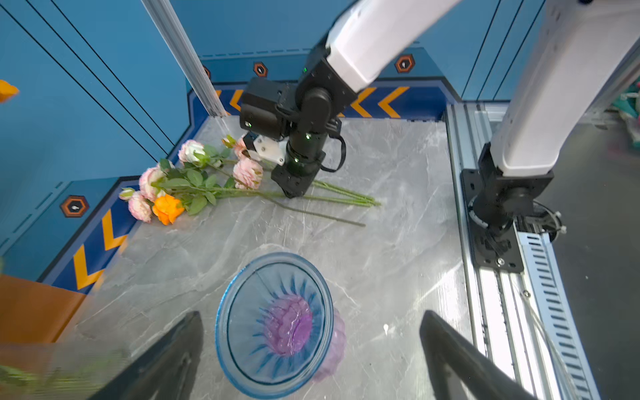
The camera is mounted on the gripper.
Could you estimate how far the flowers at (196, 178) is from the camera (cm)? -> 49.4 centimetres
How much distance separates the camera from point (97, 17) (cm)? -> 46.5 centimetres
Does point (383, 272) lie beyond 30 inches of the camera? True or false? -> false
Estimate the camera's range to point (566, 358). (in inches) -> 12.0 inches
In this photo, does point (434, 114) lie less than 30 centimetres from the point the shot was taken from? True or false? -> false
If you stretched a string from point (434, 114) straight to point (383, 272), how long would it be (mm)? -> 464 millimetres
